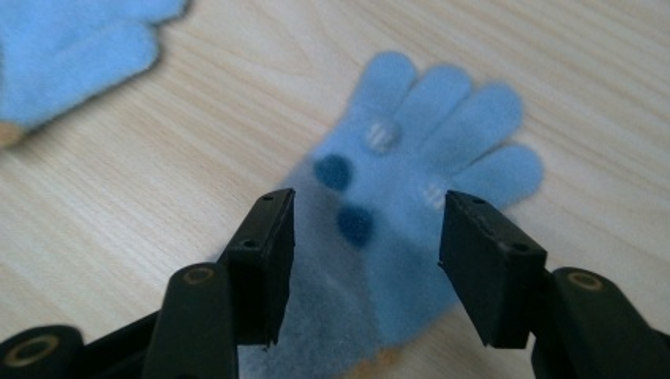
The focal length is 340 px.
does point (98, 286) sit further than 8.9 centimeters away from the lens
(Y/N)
Y
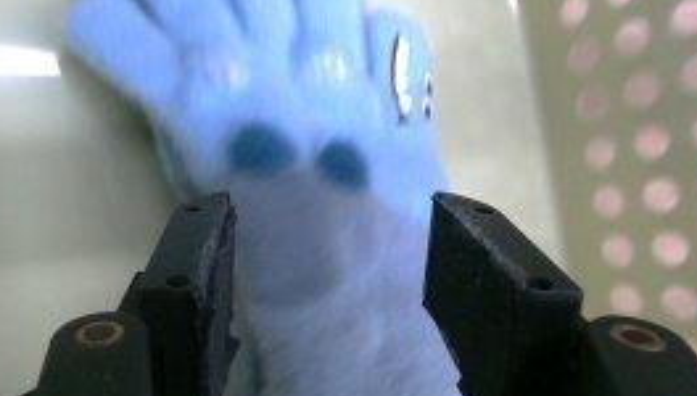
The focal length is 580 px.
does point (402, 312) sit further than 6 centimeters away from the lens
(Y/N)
Y
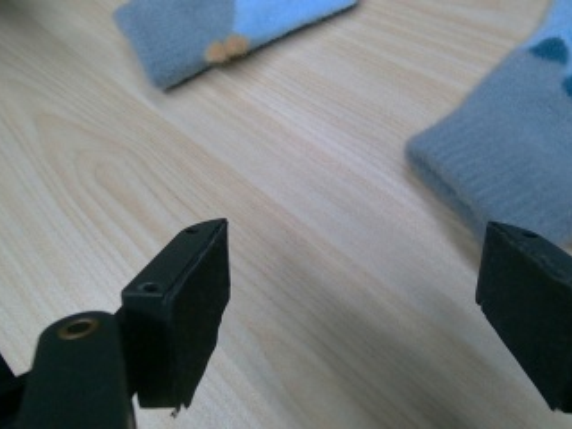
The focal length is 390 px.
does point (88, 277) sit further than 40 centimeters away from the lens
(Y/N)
N
